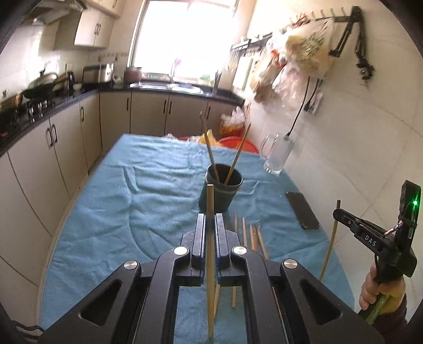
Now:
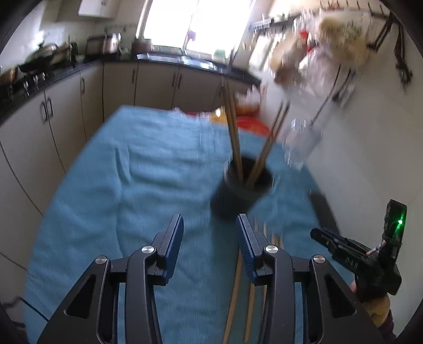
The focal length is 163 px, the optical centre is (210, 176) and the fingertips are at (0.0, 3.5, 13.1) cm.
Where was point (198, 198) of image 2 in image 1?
[190, 200]
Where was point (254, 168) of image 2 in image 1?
[229, 172]
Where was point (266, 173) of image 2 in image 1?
[236, 173]
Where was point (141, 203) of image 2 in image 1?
[147, 205]
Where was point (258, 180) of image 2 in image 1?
[229, 180]
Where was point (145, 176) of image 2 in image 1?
[148, 186]
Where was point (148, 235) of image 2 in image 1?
[154, 226]
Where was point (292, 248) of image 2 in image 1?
[270, 236]
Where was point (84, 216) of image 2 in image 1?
[103, 214]
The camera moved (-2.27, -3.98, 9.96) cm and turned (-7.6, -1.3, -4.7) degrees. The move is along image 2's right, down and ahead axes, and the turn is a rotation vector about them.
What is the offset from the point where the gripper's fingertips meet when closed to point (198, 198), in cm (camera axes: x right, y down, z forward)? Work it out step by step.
Match in image 1: (190, 200)
Lens distortion: small
Corrected for the turn = (190, 200) rotated by (7.6, 1.3, 4.7) degrees = (193, 177)
Disparity in y = 177 − 198 = -21 px
Pixels from centre = 177 − 176 = 1 px
Depth = (focal length × move down − pixels from centre × move ahead) ÷ disparity = (163 × (-3.98) − 1 × 9.96) ÷ (-21) = (-648.74 − 9.96) ÷ (-21) = -658.7 ÷ (-21) = 31.4 cm
Right of the camera ≈ -2.3 cm
Down from the camera ≈ 4.4 cm
Offset = (right, down, depth) − fingertips = (-2.3, 4.4, 31.4) − (0.0, 3.5, 13.1) = (-2.3, 0.9, 18.3) cm
Would closing now pinch that exact spot? no
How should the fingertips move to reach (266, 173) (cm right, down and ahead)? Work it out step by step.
Match in image 1: (236, 173)
Lens distortion: small
Corrected for the turn = (236, 173) rotated by (7.6, 1.3, 4.7) degrees = (241, 153)
Disparity in x = 241 − 266 = -25 px
Pixels from centre = 241 − 210 = 31 px
Depth = (focal length × move right − pixels from centre × move ahead) ÷ disparity = (163 × (-2.27) − 31 × 9.96) ÷ (-25) = (-370.01 − 308.76) ÷ (-25) = -678.77 ÷ (-25) = 27.2 cm
Right of the camera ≈ 9.8 cm
Down from the camera ≈ -0.5 cm
Offset = (right, down, depth) − fingertips = (9.8, -0.5, 27.2) − (0.0, 3.5, 13.1) = (9.8, -4.0, 14.1) cm
Would closing now pinch that exact spot? no
